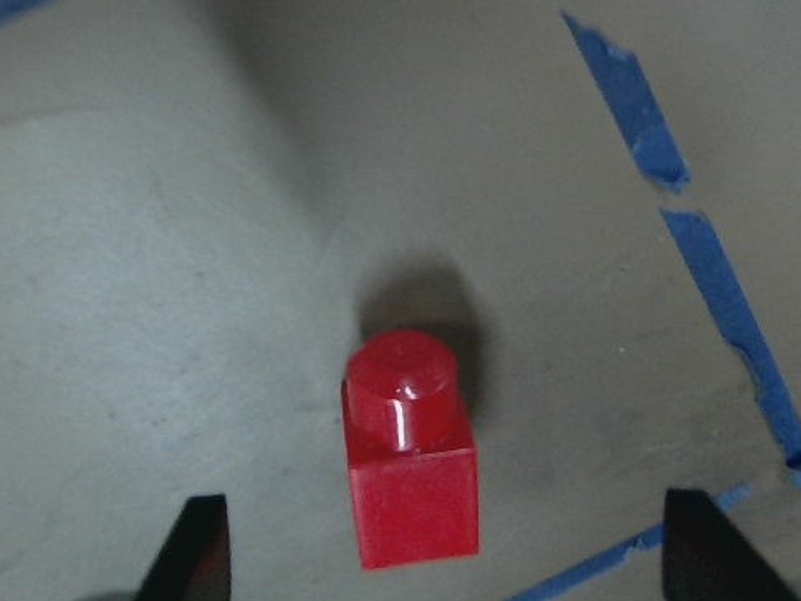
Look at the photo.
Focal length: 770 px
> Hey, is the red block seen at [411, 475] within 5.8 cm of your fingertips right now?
Yep.
